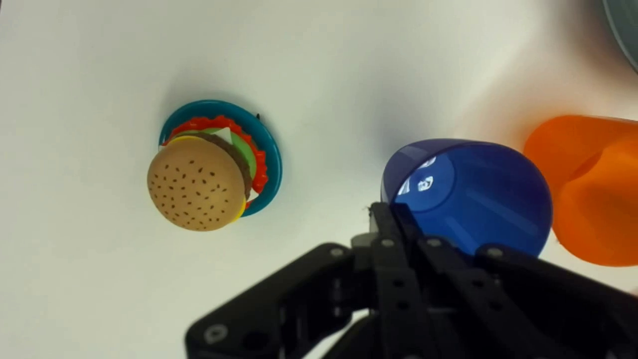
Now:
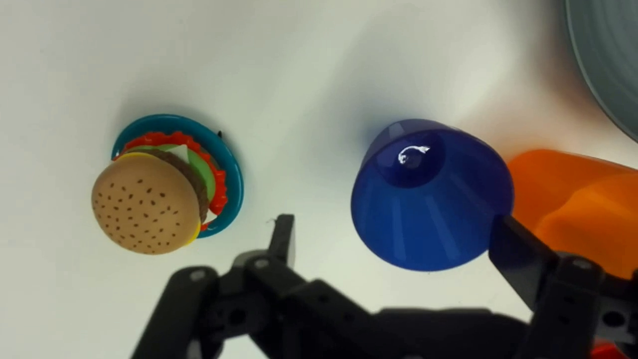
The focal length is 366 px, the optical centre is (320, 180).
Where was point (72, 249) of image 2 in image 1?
[124, 232]
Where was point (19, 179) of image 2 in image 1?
[75, 168]
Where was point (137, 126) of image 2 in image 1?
[182, 112]
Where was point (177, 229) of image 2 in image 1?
[226, 206]
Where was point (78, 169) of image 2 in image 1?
[127, 157]
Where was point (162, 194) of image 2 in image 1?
[212, 173]
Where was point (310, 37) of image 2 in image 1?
[341, 18]
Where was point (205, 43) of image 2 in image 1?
[242, 30]
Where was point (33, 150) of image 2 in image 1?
[86, 141]
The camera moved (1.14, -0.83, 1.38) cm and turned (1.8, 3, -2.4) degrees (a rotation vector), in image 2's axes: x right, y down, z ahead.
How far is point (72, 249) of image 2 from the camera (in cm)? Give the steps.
Match in image 1: (124, 232)
Lens distortion: small
With the camera's turn undone = (124, 232) rotated by (-1.8, -3, 2.4) degrees = (95, 237)
Shift in x = 95 - 72 = 23 px
Pixels from centre = 95 - 320 = -225 px
Depth = (focal length * move right - pixels from centre * move ahead) / shift = (366 * 1.14 - (-225) * 1.38) / 23 = (417.24 - (-310.5)) / 23 = 727.74 / 23 = 31.6 cm
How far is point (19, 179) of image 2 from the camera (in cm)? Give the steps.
Match in image 1: (75, 168)
Lens distortion: small
With the camera's turn undone = (75, 168) rotated by (-1.8, -3, 2.4) degrees = (47, 168)
Shift in x = 47 - 19 = 28 px
Pixels from centre = 47 - 320 = -273 px
Depth = (focal length * move right - pixels from centre * move ahead) / shift = (366 * 1.14 - (-273) * 1.38) / 28 = (417.24 - (-376.74)) / 28 = 793.98 / 28 = 28.4 cm
